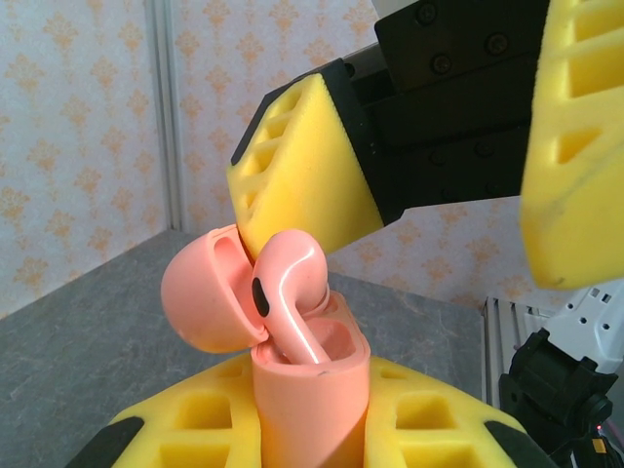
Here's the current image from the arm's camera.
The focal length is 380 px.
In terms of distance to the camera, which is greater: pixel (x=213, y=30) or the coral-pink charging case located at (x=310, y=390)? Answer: pixel (x=213, y=30)
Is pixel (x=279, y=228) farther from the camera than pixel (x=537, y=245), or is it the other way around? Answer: pixel (x=279, y=228)
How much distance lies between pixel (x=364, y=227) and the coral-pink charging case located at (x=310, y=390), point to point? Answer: around 0.076 metres
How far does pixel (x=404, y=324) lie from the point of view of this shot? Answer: around 0.649 metres
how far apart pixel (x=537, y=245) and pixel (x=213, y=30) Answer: around 0.826 metres
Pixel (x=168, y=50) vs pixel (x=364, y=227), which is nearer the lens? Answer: pixel (x=364, y=227)
